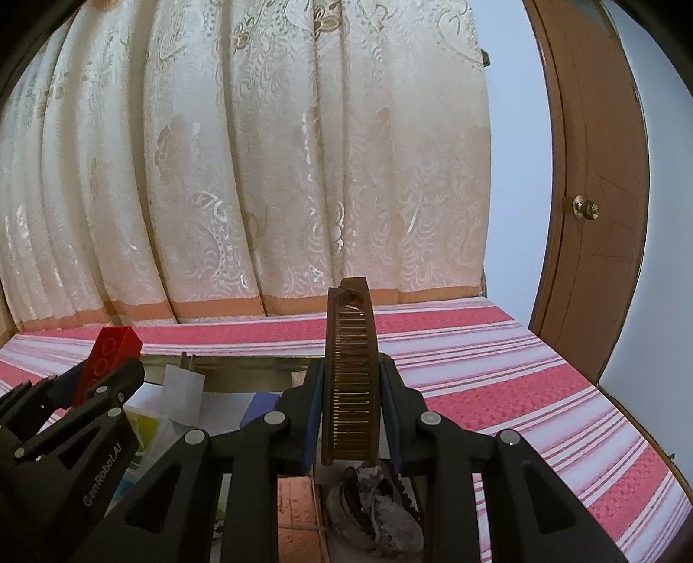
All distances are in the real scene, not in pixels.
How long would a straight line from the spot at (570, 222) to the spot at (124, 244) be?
Between the spot at (570, 222) and the spot at (124, 244), the distance is 36.7 inches.

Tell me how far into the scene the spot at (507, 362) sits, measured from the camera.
The spot at (507, 362) is at a depth of 10.9 inches.

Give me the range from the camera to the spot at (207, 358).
The spot at (207, 358) has a depth from the camera of 8.4 inches.

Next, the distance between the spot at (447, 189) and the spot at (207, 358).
The actual distance between the spot at (447, 189) and the spot at (207, 358) is close to 14.5 inches.

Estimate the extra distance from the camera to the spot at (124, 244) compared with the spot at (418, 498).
Measured from the camera, the spot at (124, 244) sits behind the spot at (418, 498) by 6.2 inches.

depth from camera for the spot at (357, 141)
Judging by eye, the spot at (357, 141) is 11.1 inches from the camera.

